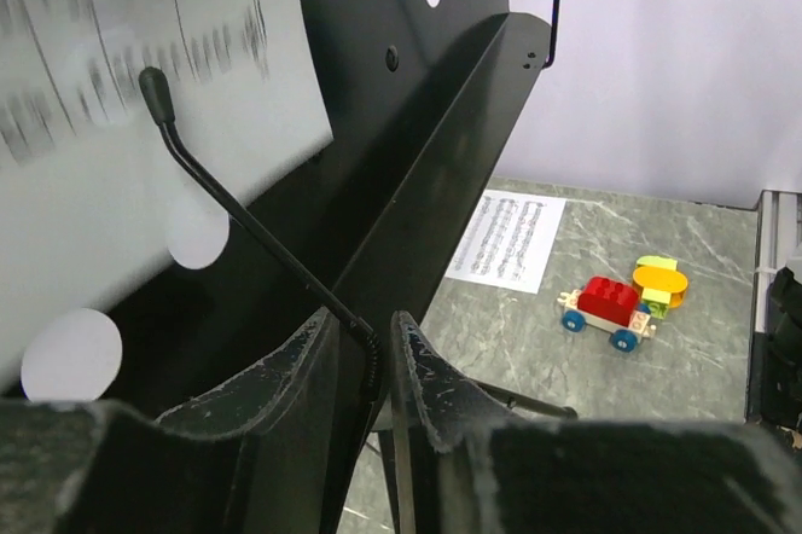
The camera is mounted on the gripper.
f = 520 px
How far should the hand move laterally to line up with the microphone stand located at (237, 207), in centimeters? Round it.
Answer:
3 cm to the left, roughly.
